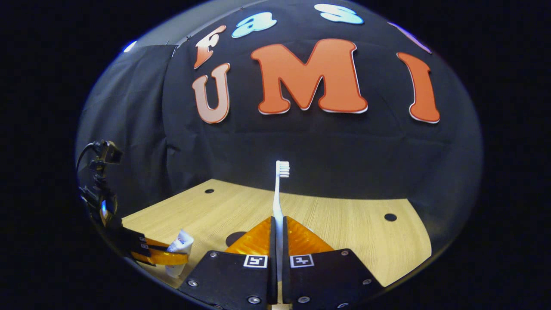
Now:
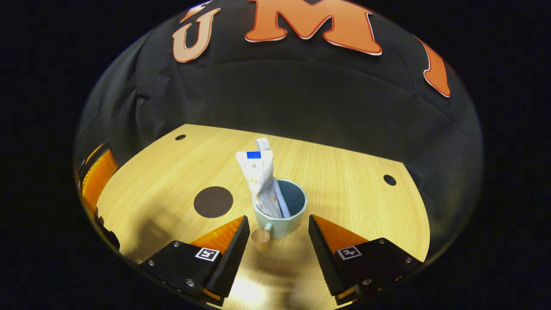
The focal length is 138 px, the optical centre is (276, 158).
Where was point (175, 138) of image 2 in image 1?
[205, 191]
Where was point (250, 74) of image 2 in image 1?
[266, 144]
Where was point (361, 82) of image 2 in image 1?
[354, 142]
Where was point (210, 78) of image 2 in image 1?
[234, 144]
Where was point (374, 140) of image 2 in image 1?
[373, 186]
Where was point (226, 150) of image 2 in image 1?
[250, 205]
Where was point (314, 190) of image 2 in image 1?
[320, 233]
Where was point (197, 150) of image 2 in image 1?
[226, 203]
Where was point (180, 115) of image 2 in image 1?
[207, 171]
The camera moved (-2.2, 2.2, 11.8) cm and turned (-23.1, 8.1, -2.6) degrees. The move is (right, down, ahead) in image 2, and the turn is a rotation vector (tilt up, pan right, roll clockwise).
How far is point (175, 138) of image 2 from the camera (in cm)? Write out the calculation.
Same point in image 1: (205, 191)
Lens distortion: too large to triangulate
Depth ~ 51.9 cm
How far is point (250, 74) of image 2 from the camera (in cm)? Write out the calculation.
Same point in image 1: (266, 144)
Lens distortion: too large to triangulate
Depth ~ 35.6 cm
